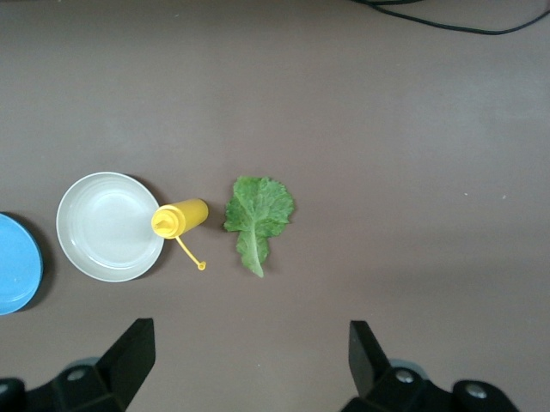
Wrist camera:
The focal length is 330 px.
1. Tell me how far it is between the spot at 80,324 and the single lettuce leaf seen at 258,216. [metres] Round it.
Looks like 0.41 m.
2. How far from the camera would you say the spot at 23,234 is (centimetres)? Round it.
Depth: 60 cm.
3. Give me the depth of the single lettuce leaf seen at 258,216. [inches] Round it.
Depth: 23 in.
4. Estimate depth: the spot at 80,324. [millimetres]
638 mm, roughly.
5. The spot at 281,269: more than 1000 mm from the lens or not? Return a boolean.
False
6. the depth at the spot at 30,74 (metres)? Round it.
It's roughly 0.59 m from the lens.
